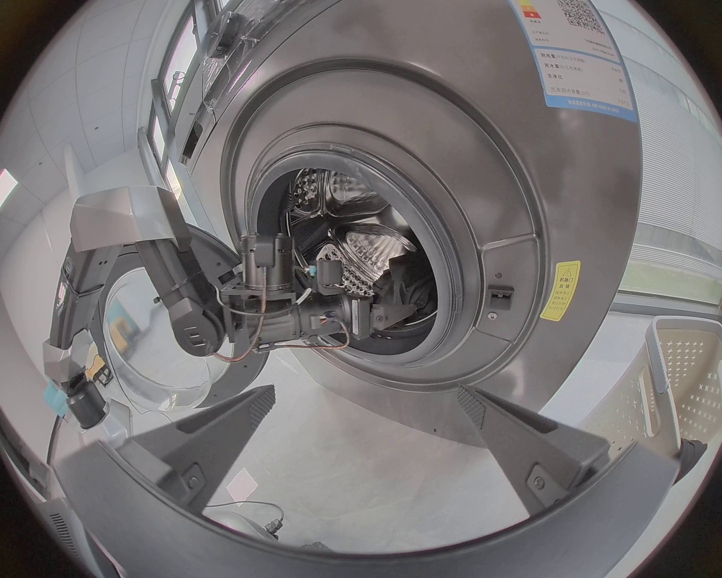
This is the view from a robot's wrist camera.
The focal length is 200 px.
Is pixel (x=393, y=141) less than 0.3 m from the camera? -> yep
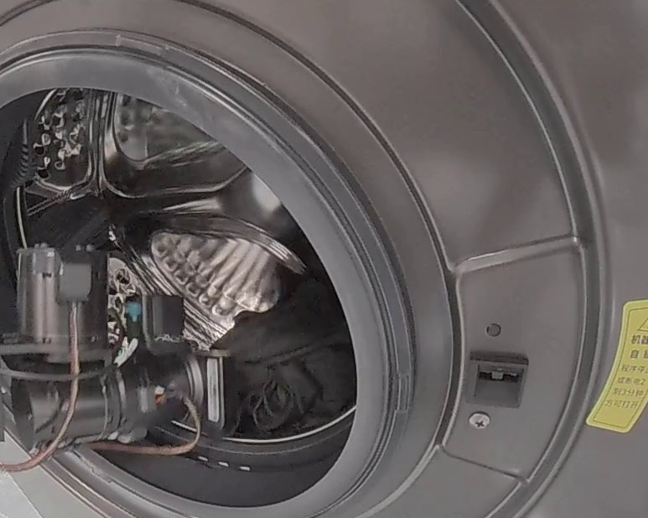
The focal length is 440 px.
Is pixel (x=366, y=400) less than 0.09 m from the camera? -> nope
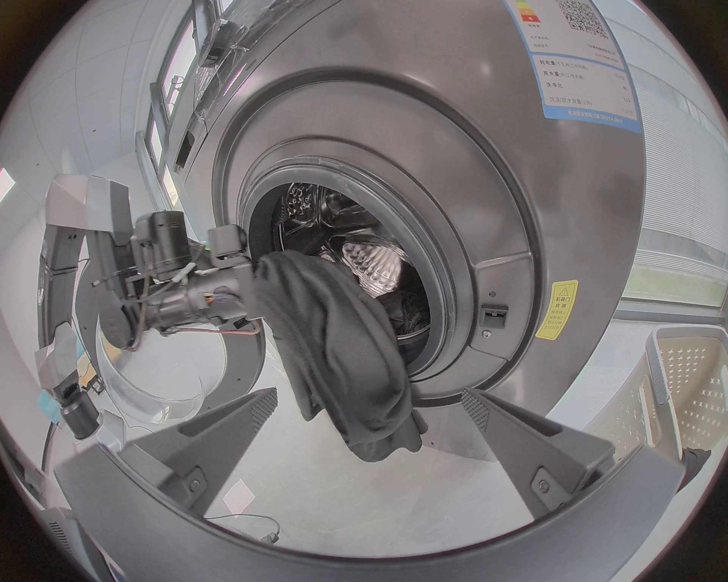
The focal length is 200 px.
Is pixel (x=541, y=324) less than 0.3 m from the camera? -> yep
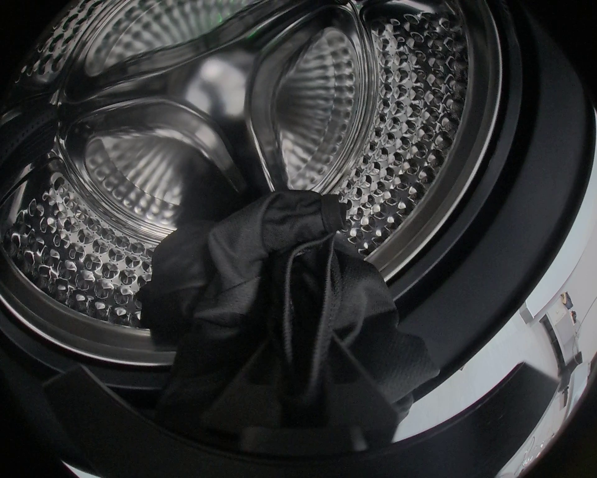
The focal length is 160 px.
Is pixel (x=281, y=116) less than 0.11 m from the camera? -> nope
